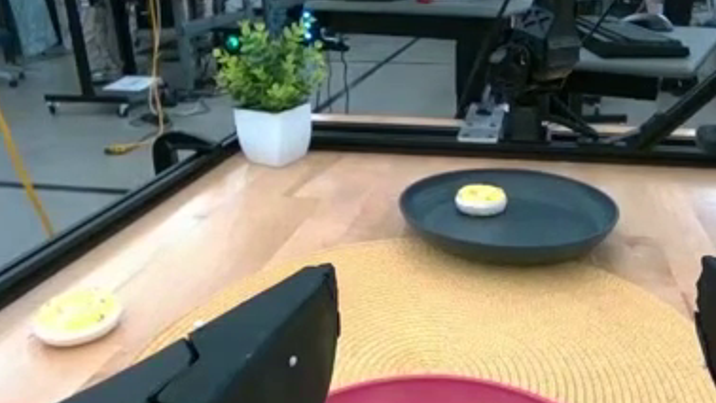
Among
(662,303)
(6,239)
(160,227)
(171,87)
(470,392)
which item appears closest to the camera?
(470,392)

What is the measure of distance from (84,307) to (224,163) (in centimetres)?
32.8

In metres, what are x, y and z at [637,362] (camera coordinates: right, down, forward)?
(0.174, 0.101, 0.365)

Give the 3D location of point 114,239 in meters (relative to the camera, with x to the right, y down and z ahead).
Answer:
(-0.214, 0.033, 0.592)

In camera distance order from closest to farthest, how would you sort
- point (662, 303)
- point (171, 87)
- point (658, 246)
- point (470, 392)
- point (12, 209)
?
point (470, 392)
point (662, 303)
point (658, 246)
point (12, 209)
point (171, 87)

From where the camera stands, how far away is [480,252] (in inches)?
18.95

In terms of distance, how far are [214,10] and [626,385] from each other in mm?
3887

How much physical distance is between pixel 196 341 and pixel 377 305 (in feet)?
1.25

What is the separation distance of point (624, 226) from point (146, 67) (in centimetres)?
376.6

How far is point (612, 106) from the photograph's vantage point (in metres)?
0.99

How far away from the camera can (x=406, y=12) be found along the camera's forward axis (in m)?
1.13

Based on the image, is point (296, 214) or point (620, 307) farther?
point (296, 214)

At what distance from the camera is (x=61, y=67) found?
4521 millimetres

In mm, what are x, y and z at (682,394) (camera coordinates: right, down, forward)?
(189, 113, 337)

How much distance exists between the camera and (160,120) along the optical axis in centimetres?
350.1

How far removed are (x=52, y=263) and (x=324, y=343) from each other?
50.1 cm

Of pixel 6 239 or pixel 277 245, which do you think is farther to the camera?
pixel 6 239

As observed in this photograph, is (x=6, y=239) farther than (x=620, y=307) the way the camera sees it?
Yes

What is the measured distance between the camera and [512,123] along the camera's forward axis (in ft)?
2.47

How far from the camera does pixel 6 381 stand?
41.1 centimetres

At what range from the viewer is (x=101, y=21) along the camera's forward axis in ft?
12.37

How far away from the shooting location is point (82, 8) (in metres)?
3.70

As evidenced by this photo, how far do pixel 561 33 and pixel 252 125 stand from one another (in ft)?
1.22
